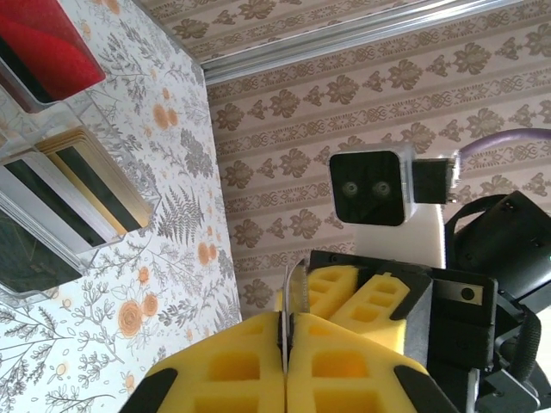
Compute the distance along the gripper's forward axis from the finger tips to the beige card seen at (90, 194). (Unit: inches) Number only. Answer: 5.9
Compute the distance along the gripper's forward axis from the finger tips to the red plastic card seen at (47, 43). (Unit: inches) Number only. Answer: 6.2
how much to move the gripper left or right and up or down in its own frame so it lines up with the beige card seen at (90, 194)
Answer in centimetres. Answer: left: 13.8; down: 2.5
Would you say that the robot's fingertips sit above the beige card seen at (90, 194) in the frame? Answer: no
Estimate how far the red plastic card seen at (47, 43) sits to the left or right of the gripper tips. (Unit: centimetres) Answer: left: 14.4
